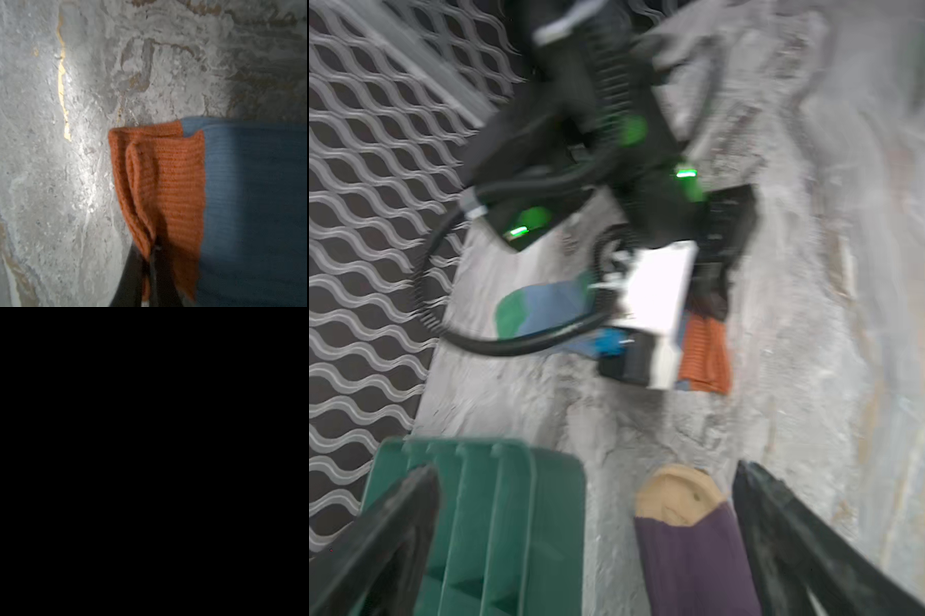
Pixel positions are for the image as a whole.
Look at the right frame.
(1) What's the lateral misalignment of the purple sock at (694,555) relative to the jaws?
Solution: Right 8.0 centimetres.
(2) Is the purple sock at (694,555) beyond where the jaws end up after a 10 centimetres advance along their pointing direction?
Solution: No.
